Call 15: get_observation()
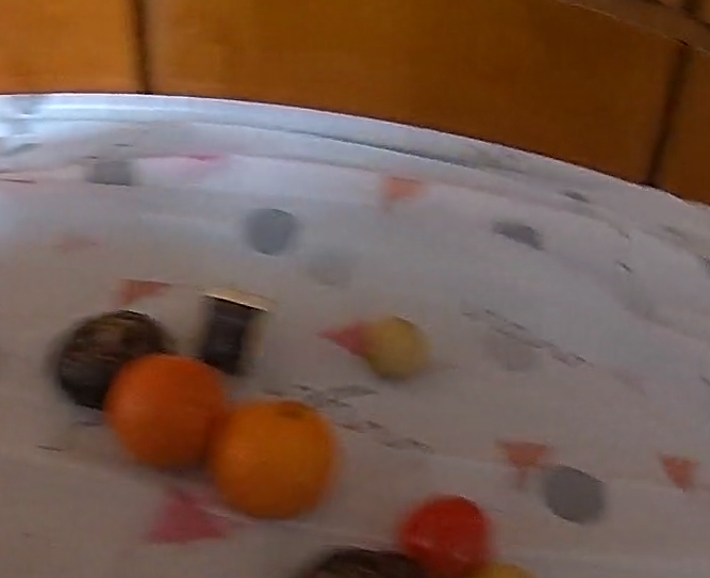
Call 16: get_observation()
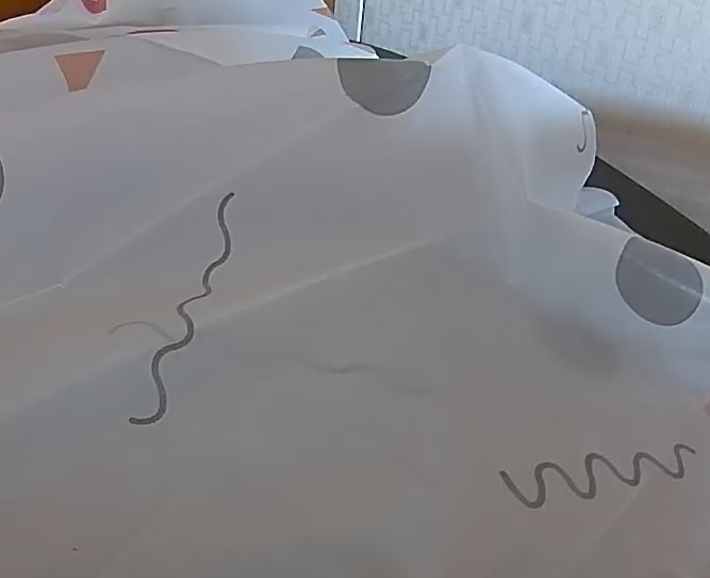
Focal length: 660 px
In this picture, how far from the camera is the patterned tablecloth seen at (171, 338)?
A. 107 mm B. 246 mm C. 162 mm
C
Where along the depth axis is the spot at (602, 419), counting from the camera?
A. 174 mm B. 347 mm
A
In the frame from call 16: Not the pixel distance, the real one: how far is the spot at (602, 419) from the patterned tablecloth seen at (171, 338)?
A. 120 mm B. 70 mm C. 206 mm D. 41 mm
A
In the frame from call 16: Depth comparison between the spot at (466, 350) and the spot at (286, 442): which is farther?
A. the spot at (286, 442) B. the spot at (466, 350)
B
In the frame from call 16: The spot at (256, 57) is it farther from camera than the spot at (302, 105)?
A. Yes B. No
A
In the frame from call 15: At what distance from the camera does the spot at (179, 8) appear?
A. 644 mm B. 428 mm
B
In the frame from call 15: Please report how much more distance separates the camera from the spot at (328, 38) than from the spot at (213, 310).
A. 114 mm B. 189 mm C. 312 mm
B
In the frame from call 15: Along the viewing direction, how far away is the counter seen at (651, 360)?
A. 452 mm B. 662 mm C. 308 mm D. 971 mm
C
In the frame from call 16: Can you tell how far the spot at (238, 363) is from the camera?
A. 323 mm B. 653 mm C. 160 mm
C
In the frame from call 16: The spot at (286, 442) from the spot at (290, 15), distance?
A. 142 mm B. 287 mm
B
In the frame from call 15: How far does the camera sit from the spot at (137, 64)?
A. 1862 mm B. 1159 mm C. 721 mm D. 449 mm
D
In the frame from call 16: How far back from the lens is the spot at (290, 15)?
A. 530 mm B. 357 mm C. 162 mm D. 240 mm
B
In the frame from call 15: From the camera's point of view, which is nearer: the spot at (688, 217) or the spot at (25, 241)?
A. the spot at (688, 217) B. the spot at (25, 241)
B
